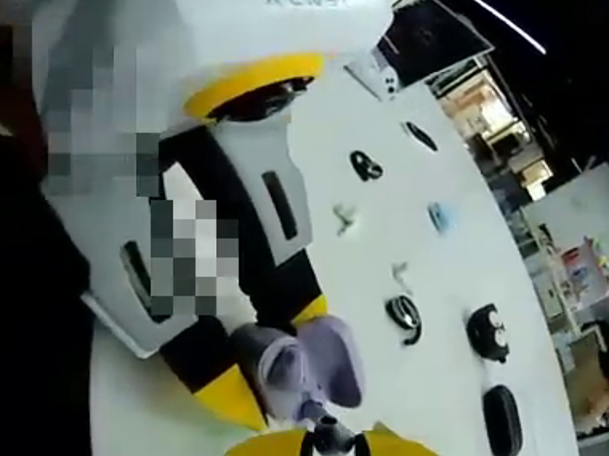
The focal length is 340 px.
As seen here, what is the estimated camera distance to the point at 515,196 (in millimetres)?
4585

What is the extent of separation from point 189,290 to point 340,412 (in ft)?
0.415

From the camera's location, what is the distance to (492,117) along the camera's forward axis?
16.346 ft

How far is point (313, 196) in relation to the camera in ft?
0.898

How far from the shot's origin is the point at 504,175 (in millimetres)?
4861

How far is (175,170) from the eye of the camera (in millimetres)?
190

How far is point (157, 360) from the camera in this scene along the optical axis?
4.99 inches

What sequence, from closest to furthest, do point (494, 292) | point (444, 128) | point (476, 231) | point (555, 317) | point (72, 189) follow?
point (72, 189), point (494, 292), point (476, 231), point (444, 128), point (555, 317)

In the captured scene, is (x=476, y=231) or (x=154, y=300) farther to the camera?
(x=476, y=231)

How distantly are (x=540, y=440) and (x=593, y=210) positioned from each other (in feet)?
15.414

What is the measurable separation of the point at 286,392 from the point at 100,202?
0.089m

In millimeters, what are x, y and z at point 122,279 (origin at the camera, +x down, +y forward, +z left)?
(13, 87, 53)

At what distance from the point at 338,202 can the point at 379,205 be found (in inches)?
2.82

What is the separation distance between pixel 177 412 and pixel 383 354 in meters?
0.158

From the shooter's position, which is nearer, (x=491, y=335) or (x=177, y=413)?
(x=177, y=413)

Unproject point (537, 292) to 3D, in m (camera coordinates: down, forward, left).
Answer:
(0.488, 2.318, -1.949)

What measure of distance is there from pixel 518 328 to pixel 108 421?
675mm

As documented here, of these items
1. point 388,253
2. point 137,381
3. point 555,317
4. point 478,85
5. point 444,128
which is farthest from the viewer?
point 478,85

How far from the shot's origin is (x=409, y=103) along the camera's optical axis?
82.2 centimetres

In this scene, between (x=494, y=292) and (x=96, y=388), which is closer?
(x=96, y=388)

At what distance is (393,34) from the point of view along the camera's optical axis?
0.748 meters

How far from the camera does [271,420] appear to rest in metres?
0.144

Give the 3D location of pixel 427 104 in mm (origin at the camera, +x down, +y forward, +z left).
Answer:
(-439, 1065, -409)
